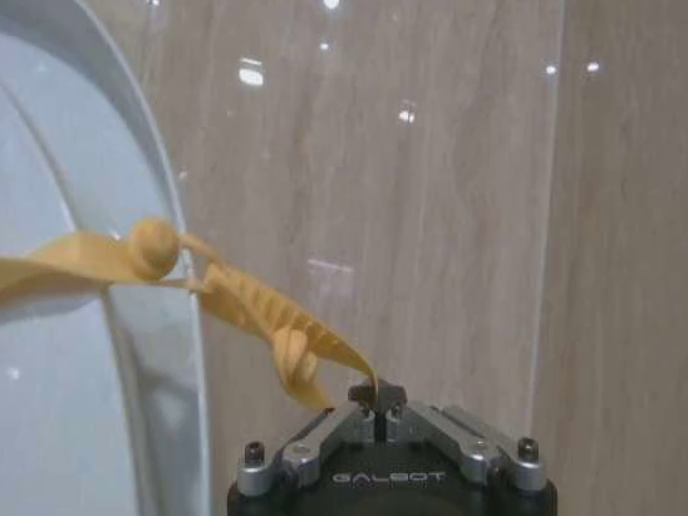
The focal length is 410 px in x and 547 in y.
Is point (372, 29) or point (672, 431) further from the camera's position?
point (372, 29)

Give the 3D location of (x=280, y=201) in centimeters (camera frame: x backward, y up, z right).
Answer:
(-44.5, 4.6, -6.8)

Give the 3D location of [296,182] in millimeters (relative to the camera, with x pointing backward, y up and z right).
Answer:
(-447, 61, -51)

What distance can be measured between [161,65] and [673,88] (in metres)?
0.52

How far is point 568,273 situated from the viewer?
45.4cm

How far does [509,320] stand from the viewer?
0.44 metres

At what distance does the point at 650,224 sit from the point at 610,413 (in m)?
0.15

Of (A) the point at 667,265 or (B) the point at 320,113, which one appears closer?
(A) the point at 667,265

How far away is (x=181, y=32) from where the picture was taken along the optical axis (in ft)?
1.51

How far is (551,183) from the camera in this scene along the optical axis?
1.525 feet

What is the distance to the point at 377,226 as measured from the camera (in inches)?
17.58

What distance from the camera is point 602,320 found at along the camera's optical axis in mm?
424

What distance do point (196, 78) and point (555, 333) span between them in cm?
45.3

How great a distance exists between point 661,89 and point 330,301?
361 millimetres

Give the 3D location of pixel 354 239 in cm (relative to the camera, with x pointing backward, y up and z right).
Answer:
(-44.3, 1.5, 1.2)

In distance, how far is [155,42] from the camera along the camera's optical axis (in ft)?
1.50

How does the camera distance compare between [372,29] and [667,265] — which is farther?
[372,29]

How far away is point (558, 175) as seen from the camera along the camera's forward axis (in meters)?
0.47

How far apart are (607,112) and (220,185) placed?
1.435ft

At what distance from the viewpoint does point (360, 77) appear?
0.47 m

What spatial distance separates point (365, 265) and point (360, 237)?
23 mm
